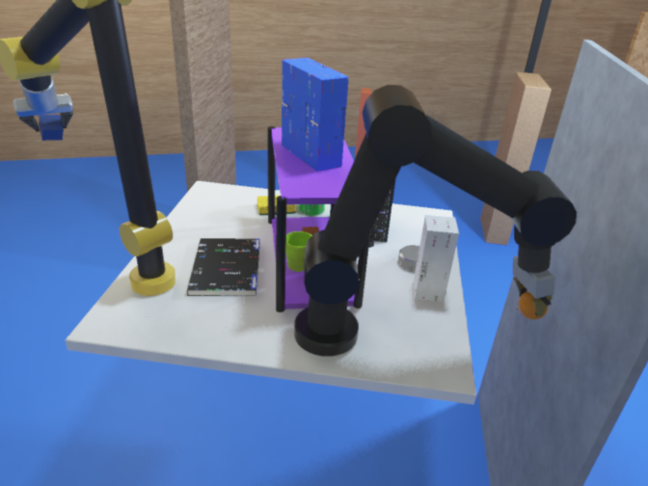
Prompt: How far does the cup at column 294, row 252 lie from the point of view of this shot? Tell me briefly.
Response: Somewhere near 125.4 cm.

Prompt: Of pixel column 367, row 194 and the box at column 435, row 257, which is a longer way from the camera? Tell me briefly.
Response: Probably the box at column 435, row 257.

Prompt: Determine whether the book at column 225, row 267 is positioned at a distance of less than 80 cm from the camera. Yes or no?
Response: No

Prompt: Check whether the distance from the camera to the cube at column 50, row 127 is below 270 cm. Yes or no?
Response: Yes

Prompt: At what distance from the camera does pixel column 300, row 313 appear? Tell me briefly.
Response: Estimated at 112.9 cm.

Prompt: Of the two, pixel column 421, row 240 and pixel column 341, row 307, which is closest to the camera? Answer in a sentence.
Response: That would be pixel column 341, row 307.

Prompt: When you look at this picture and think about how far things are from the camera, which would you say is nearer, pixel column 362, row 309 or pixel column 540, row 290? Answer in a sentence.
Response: That's pixel column 540, row 290.

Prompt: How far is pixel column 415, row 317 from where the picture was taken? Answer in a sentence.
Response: It's roughly 119.0 cm from the lens.

